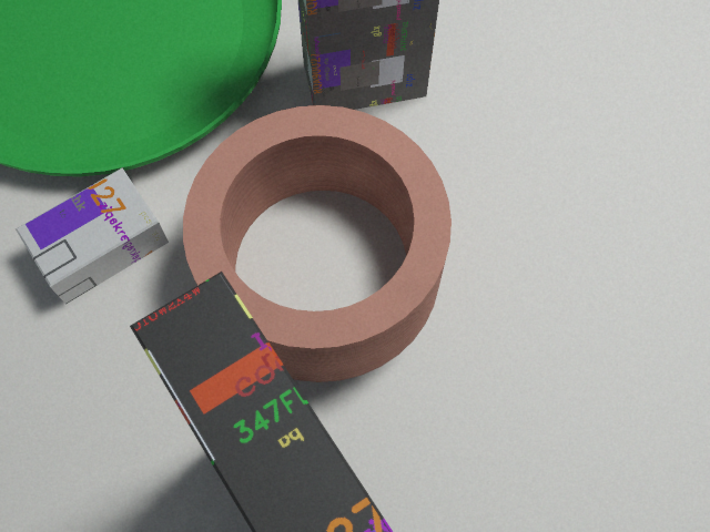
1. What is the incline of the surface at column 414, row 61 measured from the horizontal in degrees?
around 90°
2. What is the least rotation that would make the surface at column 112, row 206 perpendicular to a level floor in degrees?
around 90°
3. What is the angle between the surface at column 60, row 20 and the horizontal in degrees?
around 0°
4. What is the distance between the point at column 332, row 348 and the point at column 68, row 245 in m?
around 0.13 m
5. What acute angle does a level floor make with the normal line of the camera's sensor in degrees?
around 67°
